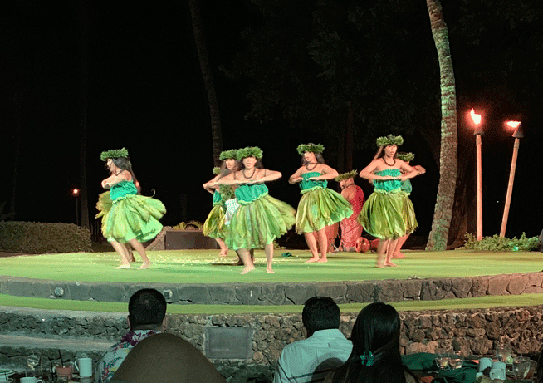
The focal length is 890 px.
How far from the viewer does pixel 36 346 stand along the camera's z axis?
720 cm

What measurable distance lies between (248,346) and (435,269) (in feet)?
12.7

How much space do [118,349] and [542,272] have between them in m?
6.20

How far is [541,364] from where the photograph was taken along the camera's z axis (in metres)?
3.80

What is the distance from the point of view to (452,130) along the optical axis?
16.3 m

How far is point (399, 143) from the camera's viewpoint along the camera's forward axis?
38.0 feet

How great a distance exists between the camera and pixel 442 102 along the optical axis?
16.2m

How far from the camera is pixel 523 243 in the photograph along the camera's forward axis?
15650 mm

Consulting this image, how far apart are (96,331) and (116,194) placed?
3.25 metres

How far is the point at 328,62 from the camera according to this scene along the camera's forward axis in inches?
723

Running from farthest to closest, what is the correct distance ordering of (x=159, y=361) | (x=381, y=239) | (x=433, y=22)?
1. (x=433, y=22)
2. (x=381, y=239)
3. (x=159, y=361)

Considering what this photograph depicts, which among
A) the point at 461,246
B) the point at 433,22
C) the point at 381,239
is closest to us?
the point at 381,239

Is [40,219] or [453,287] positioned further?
[40,219]

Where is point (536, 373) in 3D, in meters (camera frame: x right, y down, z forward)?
(1.26, 0.86, 4.27)

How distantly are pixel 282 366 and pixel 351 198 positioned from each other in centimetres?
998

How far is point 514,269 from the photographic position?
1053cm

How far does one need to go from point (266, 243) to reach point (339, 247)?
6425 mm

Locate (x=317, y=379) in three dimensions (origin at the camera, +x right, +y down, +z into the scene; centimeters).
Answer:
(24, 99, 473)

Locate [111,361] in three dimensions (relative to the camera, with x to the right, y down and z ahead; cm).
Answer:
(-80, 86, 450)

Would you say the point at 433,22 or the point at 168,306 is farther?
the point at 433,22

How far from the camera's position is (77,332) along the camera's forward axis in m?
7.51

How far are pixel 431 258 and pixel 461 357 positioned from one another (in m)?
8.02

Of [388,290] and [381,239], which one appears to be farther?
[381,239]
